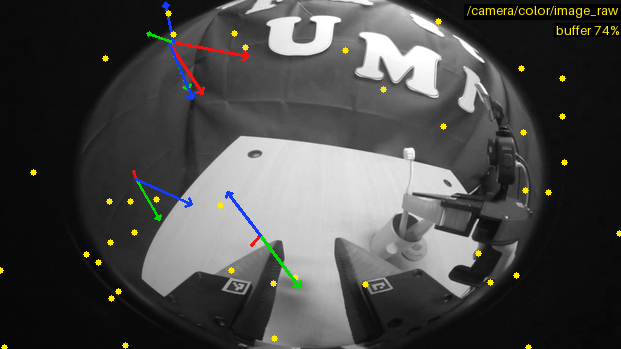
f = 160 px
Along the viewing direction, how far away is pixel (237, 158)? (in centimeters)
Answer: 55.9 centimeters.
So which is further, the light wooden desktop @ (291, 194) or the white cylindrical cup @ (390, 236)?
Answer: The light wooden desktop.
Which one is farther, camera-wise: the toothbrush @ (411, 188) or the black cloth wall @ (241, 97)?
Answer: The black cloth wall.
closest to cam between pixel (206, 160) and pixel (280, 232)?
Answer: Pixel (280, 232).
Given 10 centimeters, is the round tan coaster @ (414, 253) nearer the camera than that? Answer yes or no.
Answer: No.
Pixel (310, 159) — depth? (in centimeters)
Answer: 60.9 centimeters.
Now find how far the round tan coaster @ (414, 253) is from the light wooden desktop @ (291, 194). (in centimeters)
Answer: 39.3 centimeters.
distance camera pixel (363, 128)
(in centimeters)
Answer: 70.7 centimeters.
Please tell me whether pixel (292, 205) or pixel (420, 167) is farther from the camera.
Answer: Pixel (420, 167).
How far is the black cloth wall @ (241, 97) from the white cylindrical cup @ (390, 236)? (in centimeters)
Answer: 89.4 centimeters.
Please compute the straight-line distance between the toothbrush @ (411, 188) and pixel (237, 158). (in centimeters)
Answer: 58.1 centimeters.
